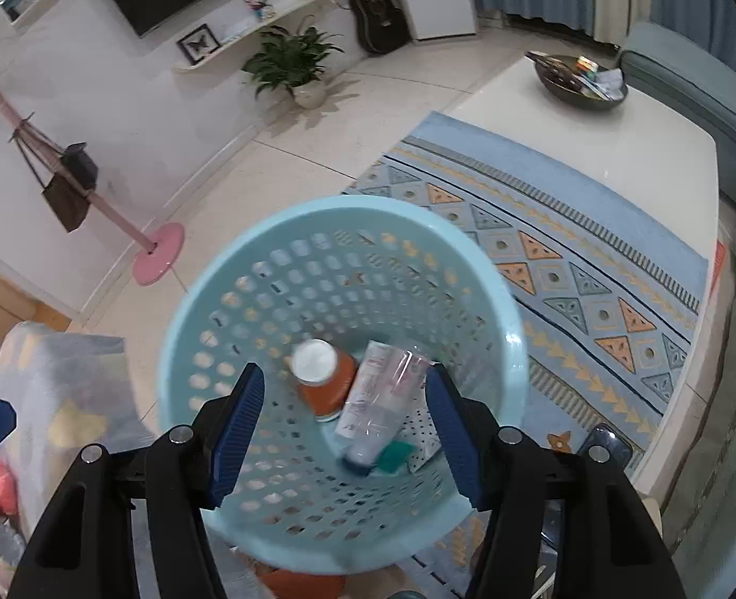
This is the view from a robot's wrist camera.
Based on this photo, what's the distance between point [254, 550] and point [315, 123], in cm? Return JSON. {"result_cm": 175.2}
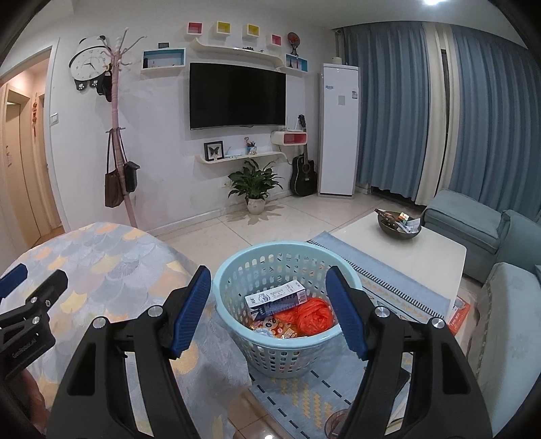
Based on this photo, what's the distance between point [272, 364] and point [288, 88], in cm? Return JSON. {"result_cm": 254.6}
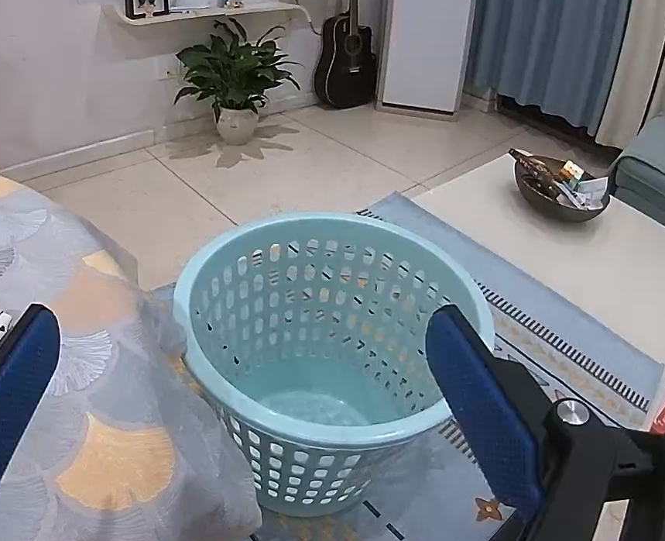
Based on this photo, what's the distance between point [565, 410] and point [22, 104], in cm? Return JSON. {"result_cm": 193.3}
